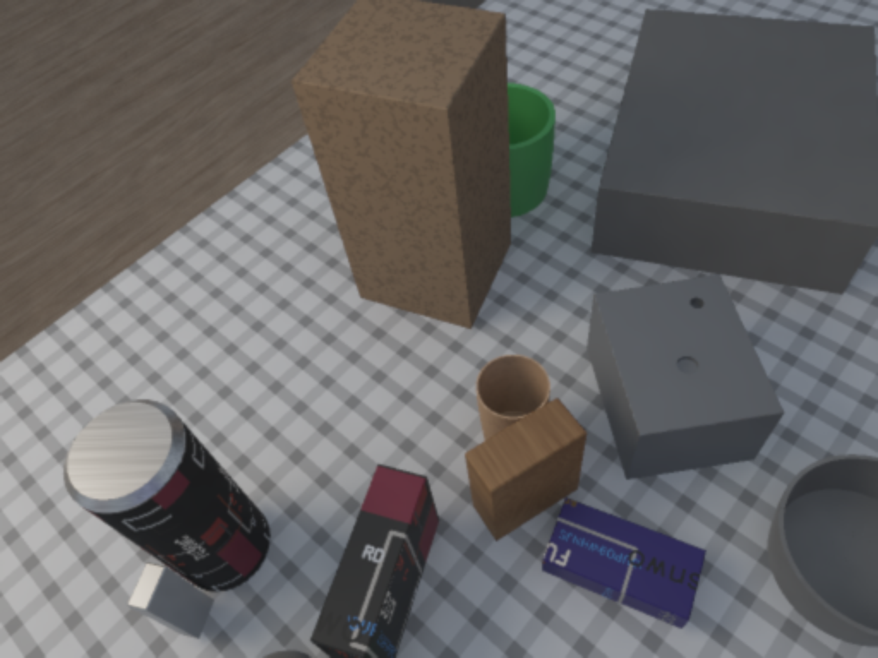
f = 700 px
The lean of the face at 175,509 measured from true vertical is 0 deg.
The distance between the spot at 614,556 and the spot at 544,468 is 0.063 meters.
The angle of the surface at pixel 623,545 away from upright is 90 deg.
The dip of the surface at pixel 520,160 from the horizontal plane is 89 deg.
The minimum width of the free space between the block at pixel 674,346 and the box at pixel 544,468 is 0.029 meters.
